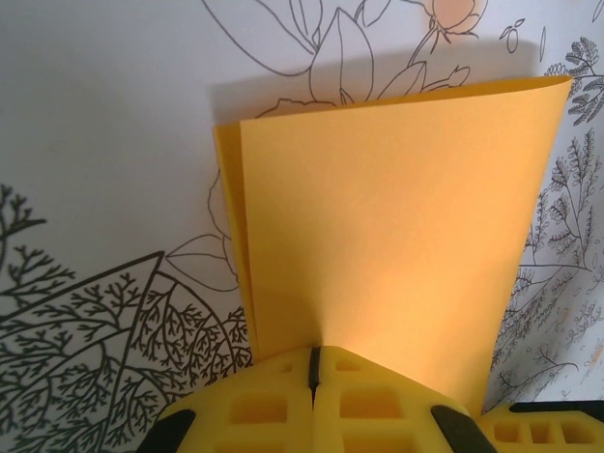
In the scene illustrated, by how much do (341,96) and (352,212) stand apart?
2.4 cm

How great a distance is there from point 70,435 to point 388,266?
73mm

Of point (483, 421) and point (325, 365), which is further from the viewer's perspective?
point (483, 421)

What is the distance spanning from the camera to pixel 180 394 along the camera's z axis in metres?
0.076

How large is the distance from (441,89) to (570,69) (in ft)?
0.194

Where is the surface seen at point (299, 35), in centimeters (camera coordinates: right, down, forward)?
(-0.1, -3.3, 6.5)

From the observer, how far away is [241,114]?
6.4 cm

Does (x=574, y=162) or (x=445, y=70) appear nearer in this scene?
(x=445, y=70)

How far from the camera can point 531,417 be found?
0.152m

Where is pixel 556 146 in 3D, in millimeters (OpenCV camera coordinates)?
(85, -27, 125)

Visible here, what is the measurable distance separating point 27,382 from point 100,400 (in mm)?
13

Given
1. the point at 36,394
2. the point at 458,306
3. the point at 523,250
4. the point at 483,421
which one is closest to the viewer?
the point at 36,394

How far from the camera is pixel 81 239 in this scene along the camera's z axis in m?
0.057

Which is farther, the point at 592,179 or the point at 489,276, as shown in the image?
the point at 592,179

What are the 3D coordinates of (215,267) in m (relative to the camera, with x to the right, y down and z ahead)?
(-0.016, 0.008, 0.071)

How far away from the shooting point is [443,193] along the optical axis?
9.1 cm

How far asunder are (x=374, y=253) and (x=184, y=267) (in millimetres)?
43

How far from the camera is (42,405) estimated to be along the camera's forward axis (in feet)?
0.202

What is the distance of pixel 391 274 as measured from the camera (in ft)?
0.305

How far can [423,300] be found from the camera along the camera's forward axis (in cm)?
10.5

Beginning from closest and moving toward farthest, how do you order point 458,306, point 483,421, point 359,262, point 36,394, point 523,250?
point 36,394 < point 359,262 < point 458,306 < point 523,250 < point 483,421

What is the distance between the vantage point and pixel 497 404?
174mm

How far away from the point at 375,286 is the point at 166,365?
0.050 metres
